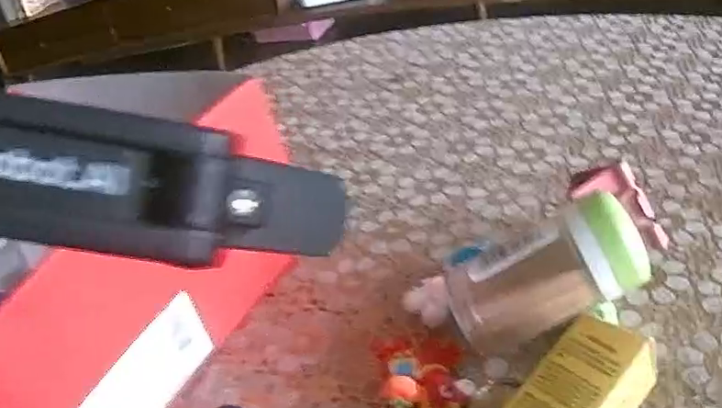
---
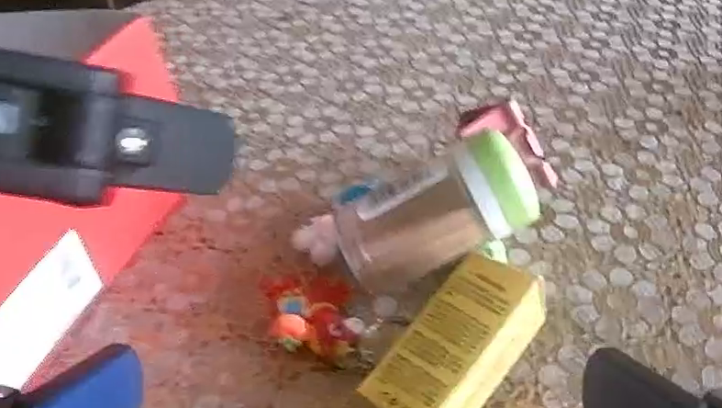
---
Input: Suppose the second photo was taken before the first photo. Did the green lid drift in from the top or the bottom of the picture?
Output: the top
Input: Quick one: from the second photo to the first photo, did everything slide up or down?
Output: down
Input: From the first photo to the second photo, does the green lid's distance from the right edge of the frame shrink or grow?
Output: grow
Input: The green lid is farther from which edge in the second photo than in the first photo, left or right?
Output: right
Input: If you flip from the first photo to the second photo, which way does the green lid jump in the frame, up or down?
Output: up
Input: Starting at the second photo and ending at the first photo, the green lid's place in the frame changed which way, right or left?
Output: right
